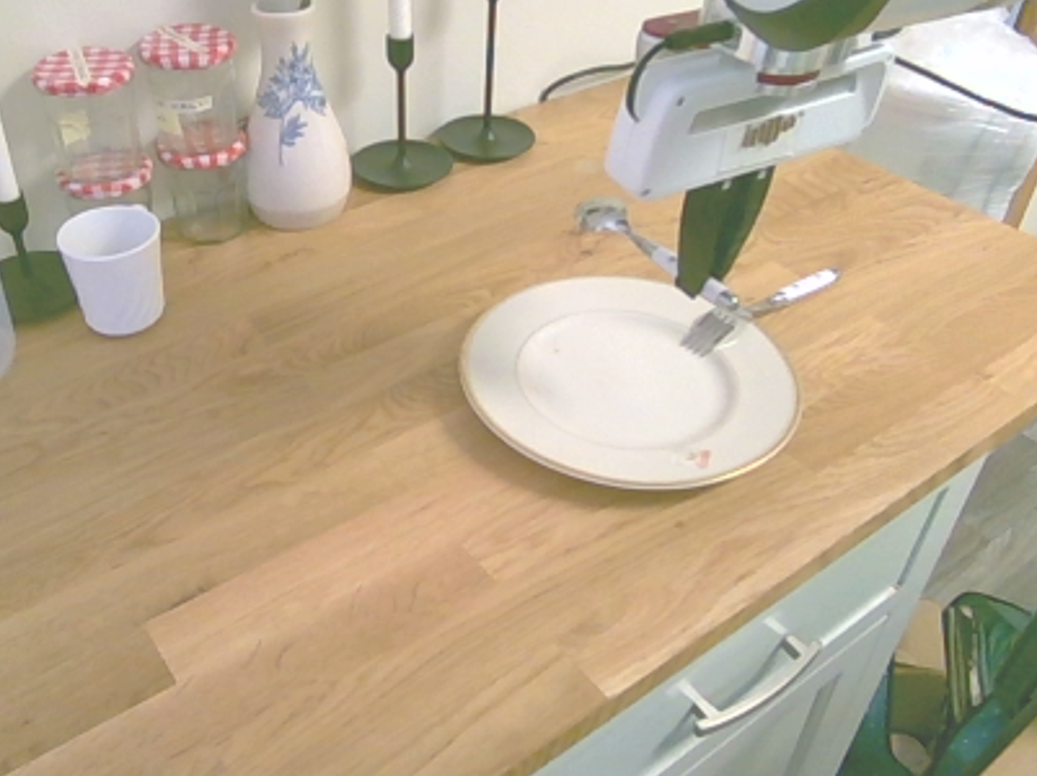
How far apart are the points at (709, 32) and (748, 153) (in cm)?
8.7
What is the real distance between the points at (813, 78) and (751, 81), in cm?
3.8
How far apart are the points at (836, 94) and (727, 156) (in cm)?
8.8
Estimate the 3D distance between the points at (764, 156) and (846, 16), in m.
0.21
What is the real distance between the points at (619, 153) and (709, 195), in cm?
8.3
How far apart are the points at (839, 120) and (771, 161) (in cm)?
5.4
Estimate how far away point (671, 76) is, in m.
0.55
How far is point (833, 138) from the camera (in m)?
0.64
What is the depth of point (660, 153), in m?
0.57
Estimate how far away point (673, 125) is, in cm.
56.3
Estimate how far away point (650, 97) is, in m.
0.56
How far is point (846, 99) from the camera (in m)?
0.63
